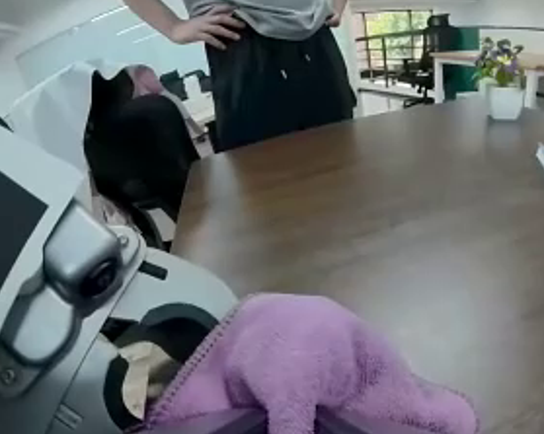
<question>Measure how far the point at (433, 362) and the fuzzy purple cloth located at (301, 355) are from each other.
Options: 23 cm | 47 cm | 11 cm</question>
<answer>11 cm</answer>
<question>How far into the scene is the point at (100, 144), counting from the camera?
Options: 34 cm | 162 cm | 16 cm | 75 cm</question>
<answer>75 cm</answer>
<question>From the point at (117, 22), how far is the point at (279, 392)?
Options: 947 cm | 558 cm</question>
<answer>558 cm</answer>
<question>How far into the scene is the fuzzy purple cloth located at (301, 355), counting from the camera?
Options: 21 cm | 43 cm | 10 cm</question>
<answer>10 cm</answer>
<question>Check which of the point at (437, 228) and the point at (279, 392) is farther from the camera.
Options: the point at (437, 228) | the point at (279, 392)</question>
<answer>the point at (437, 228)</answer>
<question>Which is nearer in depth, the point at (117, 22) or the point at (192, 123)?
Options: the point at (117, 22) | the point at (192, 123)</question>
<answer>the point at (192, 123)</answer>
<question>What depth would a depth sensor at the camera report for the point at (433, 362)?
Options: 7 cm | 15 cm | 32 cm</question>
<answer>15 cm</answer>
